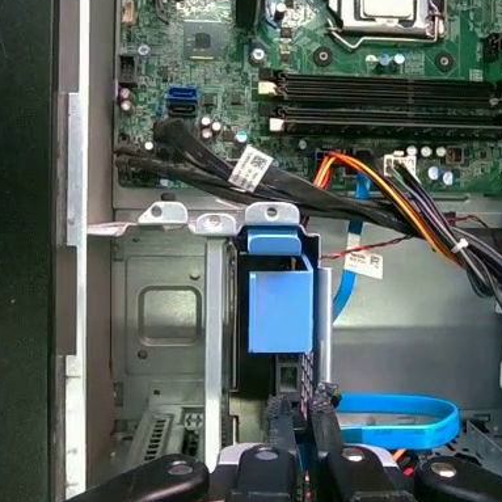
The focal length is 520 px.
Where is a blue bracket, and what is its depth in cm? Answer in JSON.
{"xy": [281, 306], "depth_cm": 16.7}
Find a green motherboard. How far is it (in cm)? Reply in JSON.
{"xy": [184, 34], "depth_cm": 30.0}
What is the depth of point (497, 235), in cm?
32.5
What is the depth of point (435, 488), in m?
0.10
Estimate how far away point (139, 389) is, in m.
0.31
